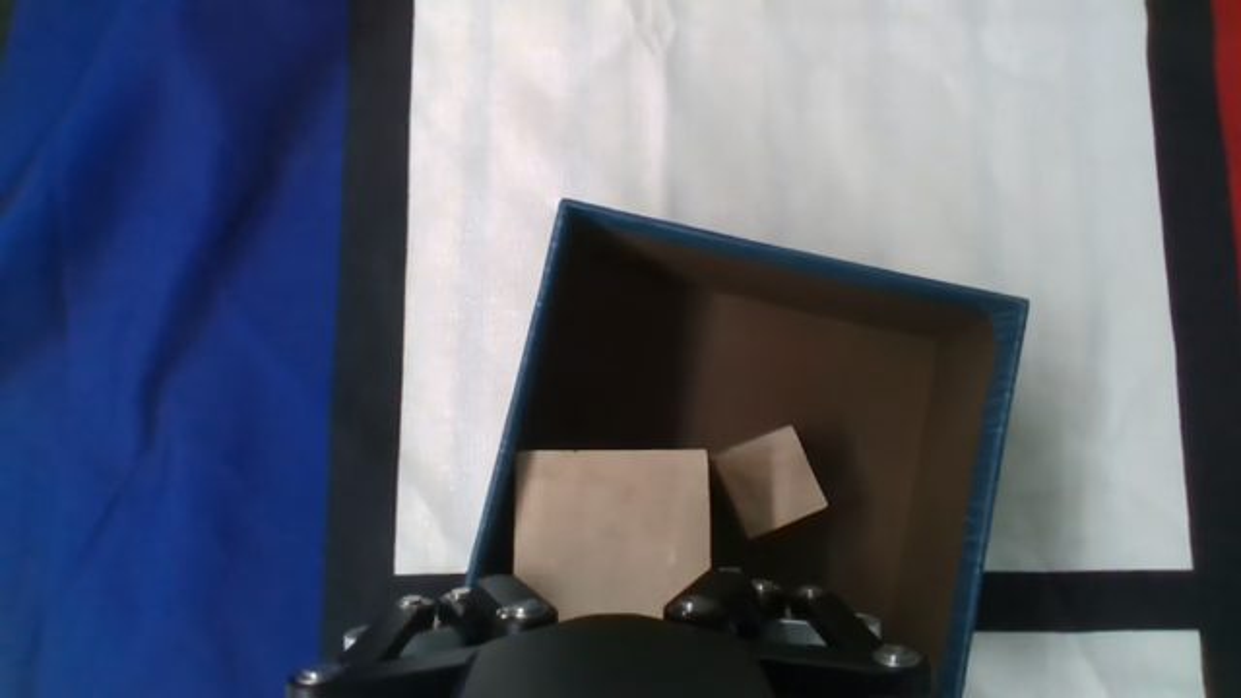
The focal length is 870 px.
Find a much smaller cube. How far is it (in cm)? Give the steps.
Pixel: (772, 481)
Edges: (751, 441), (788, 524)
Apparent size = √((788 − 751)² + (524 − 441)²) = 91 px
Physical size ≈ 3.0 cm
Distance from the camera = focal length × physical size / apparent size = 870 × 3.0 / 91 = 28.7 cm
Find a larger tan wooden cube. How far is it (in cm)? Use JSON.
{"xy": [605, 514], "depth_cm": 26.5}
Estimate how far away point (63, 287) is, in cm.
33.0
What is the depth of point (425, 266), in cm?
34.0
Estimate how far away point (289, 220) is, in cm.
34.1
